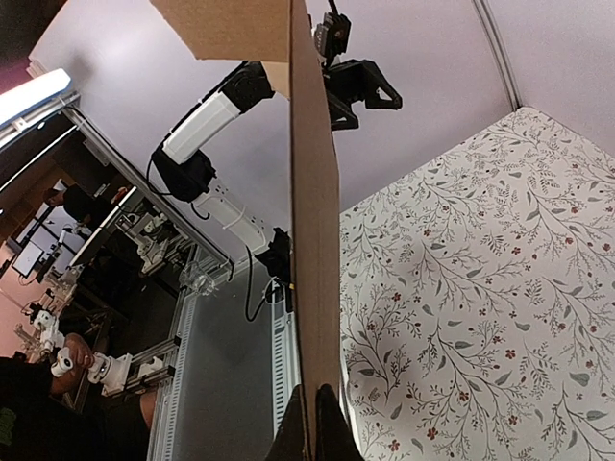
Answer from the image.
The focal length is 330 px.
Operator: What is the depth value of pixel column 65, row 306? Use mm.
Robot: Roughly 2624 millimeters
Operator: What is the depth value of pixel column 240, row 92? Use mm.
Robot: Roughly 457 millimeters
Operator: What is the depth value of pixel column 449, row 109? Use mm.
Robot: Roughly 798 millimeters
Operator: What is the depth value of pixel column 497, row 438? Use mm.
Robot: Roughly 340 millimeters
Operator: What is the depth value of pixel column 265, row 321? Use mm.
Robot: Roughly 789 millimeters
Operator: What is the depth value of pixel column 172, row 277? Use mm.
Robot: Roughly 2888 millimeters
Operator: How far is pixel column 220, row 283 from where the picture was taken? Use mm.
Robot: Roughly 1038 millimeters
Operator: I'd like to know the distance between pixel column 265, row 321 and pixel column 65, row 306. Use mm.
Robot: Roughly 3033 millimeters
